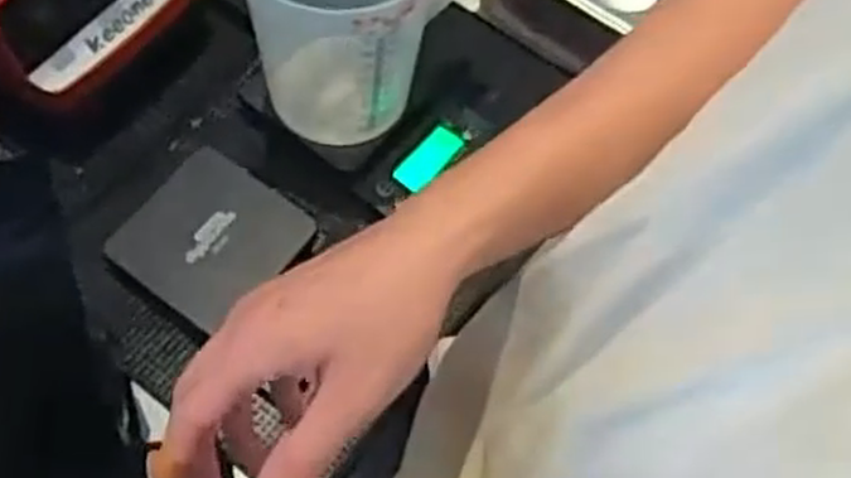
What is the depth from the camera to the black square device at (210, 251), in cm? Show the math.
Edge pixels: (265, 183), (154, 296)
Physical size across the line of sight ≈ 12.7 cm
Size in pixels = sqrt((265 - 154)^2 + (296 - 183)^2) = 158 px
Focal length ≈ 1010 px
Depth = focal length * physical size / size in pixels = 1010 * 12.7 / 158 = 81.2 cm
